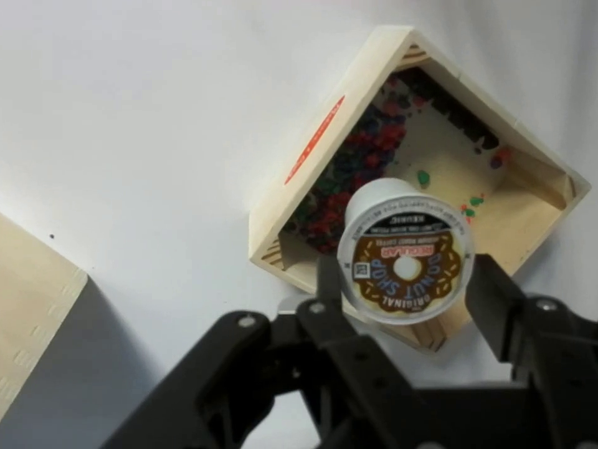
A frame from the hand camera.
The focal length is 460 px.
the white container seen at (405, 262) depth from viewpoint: 173 millimetres
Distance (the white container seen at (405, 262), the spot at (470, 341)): 208 millimetres
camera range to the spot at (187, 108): 260 millimetres
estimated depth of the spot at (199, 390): 93 millimetres
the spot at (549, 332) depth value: 103 millimetres
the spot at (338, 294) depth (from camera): 133 millimetres
